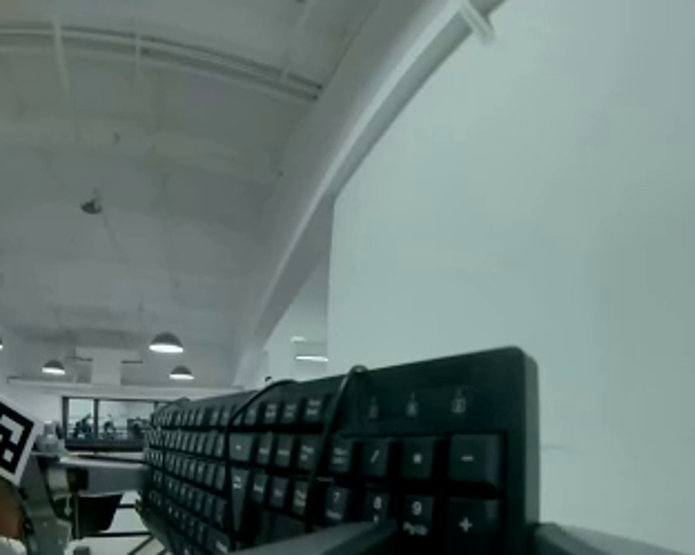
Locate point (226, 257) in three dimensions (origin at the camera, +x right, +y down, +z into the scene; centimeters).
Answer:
(-182.3, -32.7, 536.0)

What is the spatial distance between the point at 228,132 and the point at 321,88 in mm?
1138

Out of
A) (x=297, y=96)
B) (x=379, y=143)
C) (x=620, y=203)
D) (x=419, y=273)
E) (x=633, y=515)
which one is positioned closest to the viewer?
(x=633, y=515)

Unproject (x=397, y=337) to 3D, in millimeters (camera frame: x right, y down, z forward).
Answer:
(125, 154, 864)

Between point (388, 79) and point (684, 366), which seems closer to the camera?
point (684, 366)

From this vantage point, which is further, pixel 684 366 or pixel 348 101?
pixel 348 101

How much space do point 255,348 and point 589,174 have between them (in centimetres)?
487.3

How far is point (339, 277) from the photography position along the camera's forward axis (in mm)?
1410

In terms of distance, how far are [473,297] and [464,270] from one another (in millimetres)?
69

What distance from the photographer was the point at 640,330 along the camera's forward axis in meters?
0.292

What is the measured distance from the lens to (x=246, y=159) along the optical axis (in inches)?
143.09

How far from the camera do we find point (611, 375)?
1.026 ft

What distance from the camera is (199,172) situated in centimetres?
378.4

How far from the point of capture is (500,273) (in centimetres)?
55.4

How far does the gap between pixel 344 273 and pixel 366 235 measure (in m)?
0.216

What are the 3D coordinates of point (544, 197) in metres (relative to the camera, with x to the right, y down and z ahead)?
(0.310, -0.147, 0.494)

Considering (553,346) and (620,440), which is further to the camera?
(553,346)

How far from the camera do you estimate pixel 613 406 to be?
0.297 m

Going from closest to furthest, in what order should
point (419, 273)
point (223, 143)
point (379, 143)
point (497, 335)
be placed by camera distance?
point (497, 335), point (419, 273), point (379, 143), point (223, 143)

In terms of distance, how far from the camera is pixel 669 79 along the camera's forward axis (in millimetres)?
313

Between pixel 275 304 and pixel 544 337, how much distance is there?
2.913m

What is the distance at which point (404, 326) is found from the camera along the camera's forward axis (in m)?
0.840

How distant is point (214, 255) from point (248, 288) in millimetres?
785
